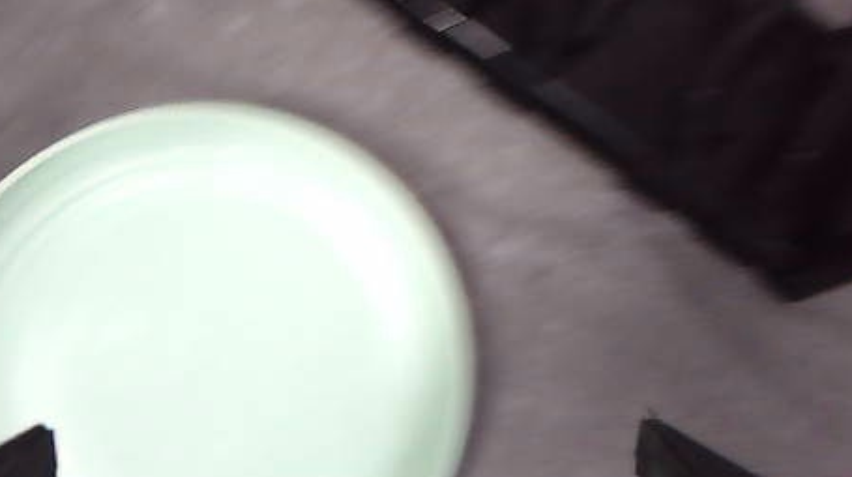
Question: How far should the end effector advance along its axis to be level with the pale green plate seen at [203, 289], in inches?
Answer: 8.4

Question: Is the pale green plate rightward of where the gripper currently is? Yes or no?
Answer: no

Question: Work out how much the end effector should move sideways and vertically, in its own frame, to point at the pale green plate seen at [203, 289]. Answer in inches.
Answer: 2.4 left, 2.7 down

